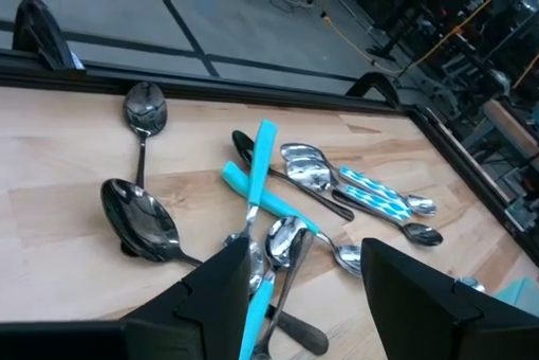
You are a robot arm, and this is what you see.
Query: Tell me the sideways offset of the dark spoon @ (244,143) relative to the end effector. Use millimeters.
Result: Left: 41 mm
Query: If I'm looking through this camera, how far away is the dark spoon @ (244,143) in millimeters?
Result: 342 mm
